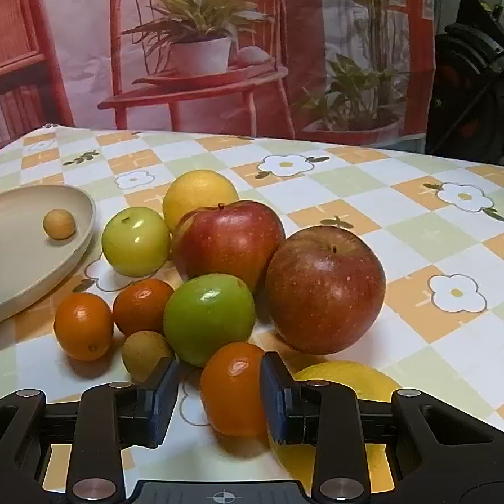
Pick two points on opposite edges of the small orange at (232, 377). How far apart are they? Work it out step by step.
Physical span ≈ 4.2 cm
Opposite edges: (232, 437), (233, 342)
Span in pixels = sqrt((233 - 232)^2 + (437 - 342)^2) = 95 px
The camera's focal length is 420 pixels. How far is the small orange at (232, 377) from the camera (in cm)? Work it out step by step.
Depth = focal length * physical span / span in pixels = 420 * 4.2 / 95 = 18.6 cm
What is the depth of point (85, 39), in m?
0.76
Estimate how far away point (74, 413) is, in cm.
8.8
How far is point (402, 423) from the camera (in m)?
0.08
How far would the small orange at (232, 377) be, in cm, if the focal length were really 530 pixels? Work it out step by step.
Depth = focal length * physical span / span in pixels = 530 * 4.2 / 95 = 23.4 cm
